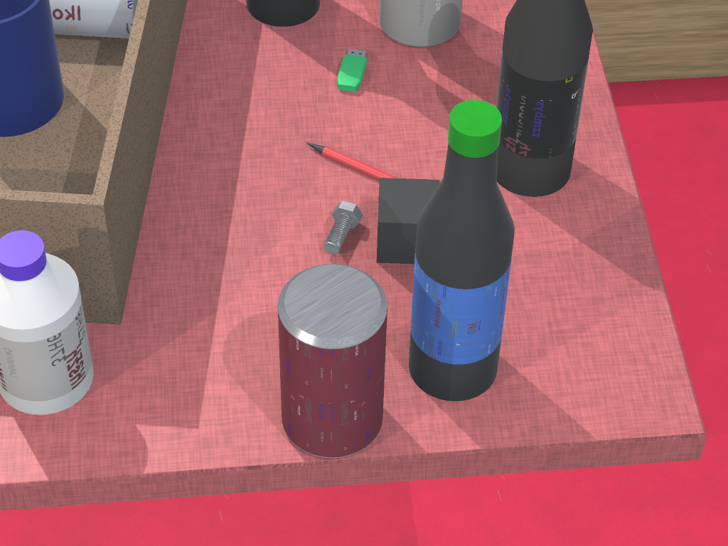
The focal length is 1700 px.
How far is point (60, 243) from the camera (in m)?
1.105
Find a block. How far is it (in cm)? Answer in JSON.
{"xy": [400, 217], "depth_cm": 117.7}
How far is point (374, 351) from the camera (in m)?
1.027
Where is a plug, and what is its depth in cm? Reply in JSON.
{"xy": [352, 70], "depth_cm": 132.4}
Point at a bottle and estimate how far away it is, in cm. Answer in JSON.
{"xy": [462, 264], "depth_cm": 102.3}
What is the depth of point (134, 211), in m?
1.191
